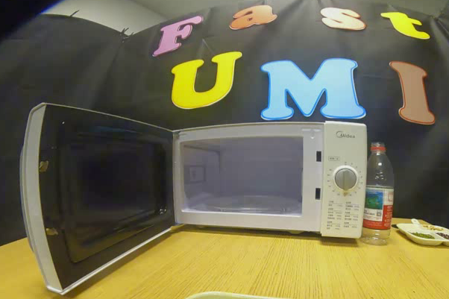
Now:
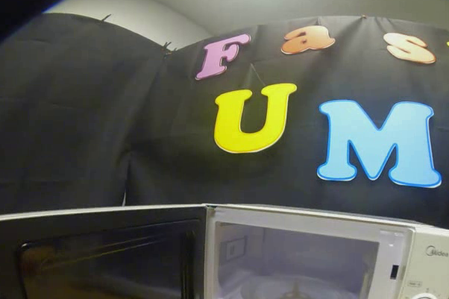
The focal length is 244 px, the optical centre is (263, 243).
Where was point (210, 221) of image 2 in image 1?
[176, 143]
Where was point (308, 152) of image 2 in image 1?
[253, 101]
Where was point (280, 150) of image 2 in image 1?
[229, 102]
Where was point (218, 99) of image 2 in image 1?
[174, 69]
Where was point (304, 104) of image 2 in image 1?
[249, 66]
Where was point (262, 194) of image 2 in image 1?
hidden
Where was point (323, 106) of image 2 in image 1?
[264, 67]
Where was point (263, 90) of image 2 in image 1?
[213, 59]
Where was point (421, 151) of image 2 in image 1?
[347, 92]
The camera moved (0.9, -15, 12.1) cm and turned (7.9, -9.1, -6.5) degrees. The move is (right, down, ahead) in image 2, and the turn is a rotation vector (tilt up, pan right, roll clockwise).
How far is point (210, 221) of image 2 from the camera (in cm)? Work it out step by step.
Match in image 1: (176, 143)
Lens distortion: too large to triangulate
Depth: about 38.5 cm
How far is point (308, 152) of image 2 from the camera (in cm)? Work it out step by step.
Match in image 1: (253, 101)
Lens distortion: too large to triangulate
Depth: about 65.7 cm
